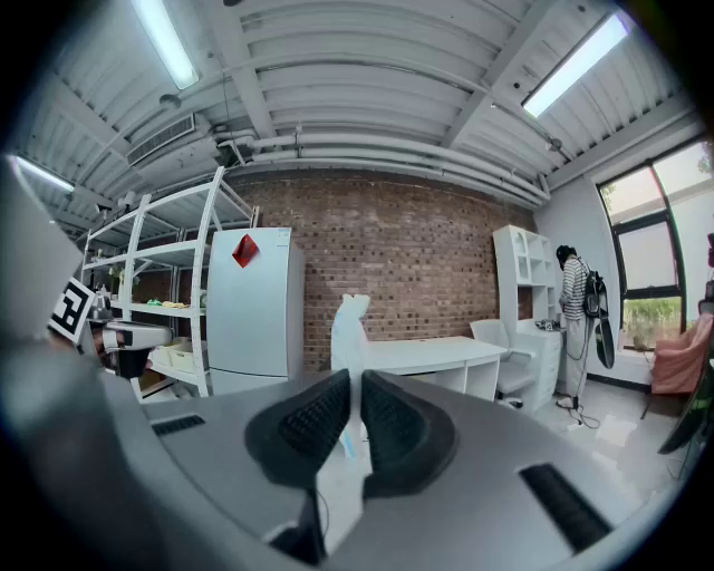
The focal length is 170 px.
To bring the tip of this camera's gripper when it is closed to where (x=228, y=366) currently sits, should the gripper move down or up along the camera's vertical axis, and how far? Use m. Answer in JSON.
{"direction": "down", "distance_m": 0.416}

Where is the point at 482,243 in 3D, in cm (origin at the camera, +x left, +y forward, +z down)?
(-147.8, 176.0, -51.3)

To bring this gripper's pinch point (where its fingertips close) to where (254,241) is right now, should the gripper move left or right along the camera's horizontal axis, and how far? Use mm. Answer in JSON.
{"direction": "left", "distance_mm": 605}

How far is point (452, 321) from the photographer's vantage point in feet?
5.329

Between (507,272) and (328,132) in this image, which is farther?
(507,272)

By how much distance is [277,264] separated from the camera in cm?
86.4

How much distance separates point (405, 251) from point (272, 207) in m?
1.419

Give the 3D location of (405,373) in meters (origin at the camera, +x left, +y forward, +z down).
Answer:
(-0.263, 0.918, 0.521)

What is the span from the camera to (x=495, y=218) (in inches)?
72.31

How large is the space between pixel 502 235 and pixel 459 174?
35.09 inches

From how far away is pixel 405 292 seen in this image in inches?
62.46

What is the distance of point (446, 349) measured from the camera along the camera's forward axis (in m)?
1.186

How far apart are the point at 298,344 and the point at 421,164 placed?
213.4 centimetres

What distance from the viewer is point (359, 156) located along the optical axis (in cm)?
143.6

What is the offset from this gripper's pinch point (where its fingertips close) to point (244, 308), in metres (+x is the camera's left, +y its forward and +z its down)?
(0.636, 0.710, 0.073)

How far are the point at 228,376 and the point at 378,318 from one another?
1.241 metres

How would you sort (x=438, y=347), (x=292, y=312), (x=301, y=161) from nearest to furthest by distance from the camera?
(x=292, y=312) < (x=438, y=347) < (x=301, y=161)

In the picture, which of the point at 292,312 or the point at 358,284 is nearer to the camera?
the point at 292,312

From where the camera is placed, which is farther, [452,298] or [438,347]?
[452,298]

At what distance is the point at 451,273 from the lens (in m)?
1.667

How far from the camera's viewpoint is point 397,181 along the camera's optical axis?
1696mm

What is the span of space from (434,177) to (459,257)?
3.339ft

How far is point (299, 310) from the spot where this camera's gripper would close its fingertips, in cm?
123.6

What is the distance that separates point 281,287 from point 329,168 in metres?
1.506

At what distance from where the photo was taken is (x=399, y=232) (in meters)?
1.634

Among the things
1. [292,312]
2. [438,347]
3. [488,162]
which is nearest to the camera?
[292,312]

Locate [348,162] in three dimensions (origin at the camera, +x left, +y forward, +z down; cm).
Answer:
(12.7, 146.5, -124.3)
